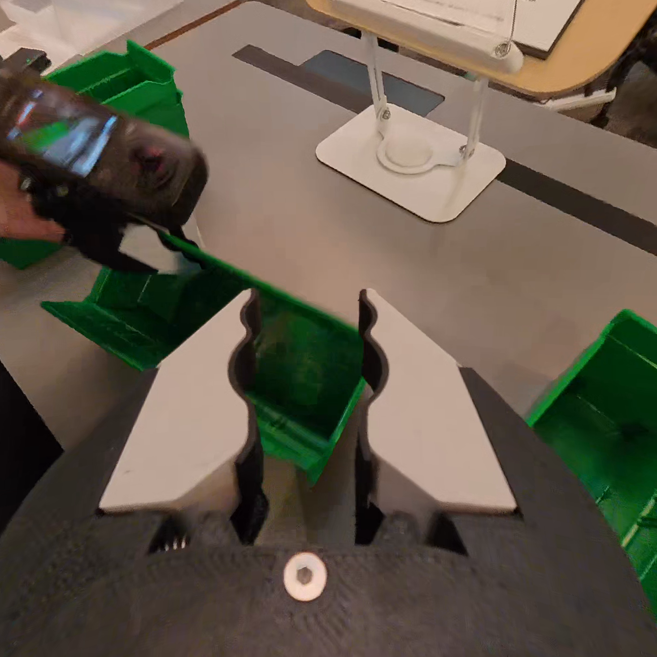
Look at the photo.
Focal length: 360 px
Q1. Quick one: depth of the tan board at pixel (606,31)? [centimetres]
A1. roughly 29.2 cm

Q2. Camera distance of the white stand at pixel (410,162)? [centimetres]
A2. roughly 49.5 cm

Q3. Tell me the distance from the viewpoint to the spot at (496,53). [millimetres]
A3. roughly 314 mm

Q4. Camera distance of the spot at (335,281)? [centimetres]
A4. roughly 41.3 cm

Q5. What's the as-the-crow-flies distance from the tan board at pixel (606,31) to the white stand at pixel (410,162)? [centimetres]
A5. roughly 22.9 cm

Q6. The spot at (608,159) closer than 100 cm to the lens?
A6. yep

